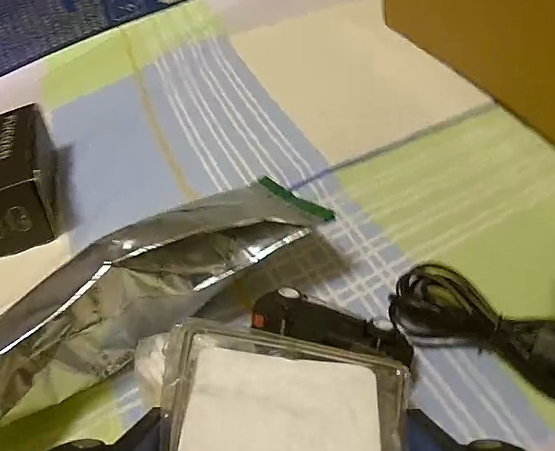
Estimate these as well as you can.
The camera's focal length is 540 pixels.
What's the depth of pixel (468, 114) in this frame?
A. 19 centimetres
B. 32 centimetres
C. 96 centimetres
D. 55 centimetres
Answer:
B.
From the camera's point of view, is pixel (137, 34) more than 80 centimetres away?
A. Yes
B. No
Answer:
B.
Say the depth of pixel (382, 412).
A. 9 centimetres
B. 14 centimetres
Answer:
B.
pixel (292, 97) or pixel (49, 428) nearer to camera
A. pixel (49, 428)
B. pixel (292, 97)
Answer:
A.
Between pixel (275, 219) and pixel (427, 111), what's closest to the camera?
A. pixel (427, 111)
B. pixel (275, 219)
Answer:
B.
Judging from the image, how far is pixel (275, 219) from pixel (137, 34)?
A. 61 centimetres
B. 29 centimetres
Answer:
B.
